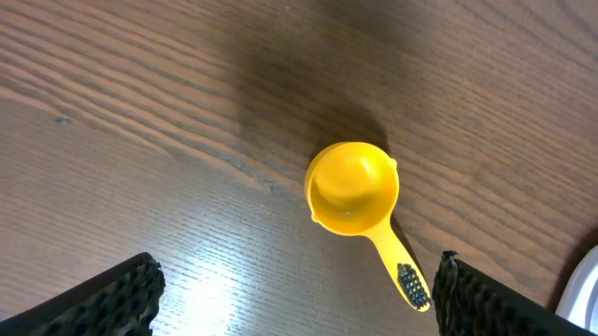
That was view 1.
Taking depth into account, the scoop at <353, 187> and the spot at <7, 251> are 25.2 centimetres apart.
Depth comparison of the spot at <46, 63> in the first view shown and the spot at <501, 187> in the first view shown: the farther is the spot at <501, 187> in the first view shown.
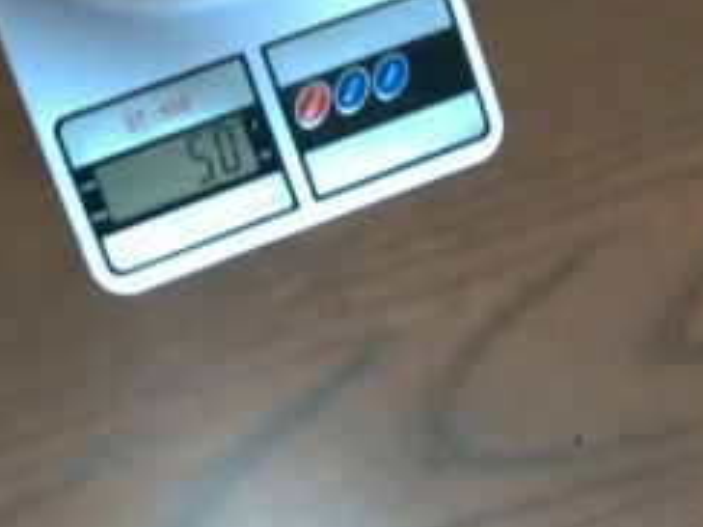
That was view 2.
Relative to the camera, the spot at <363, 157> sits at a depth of 32.4 centimetres.
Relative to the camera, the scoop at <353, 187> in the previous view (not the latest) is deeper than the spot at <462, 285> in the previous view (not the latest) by 14.7 centimetres.
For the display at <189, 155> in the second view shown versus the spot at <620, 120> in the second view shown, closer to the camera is the display at <189, 155> in the second view shown.
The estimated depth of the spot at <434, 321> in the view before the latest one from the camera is 24.7 centimetres.
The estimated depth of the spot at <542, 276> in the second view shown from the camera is 35.1 centimetres.
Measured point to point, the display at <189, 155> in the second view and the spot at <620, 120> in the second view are 16.2 centimetres apart.
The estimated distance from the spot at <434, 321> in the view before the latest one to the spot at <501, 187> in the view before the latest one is 12.4 centimetres.
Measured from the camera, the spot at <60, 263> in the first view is 21.6 centimetres away.
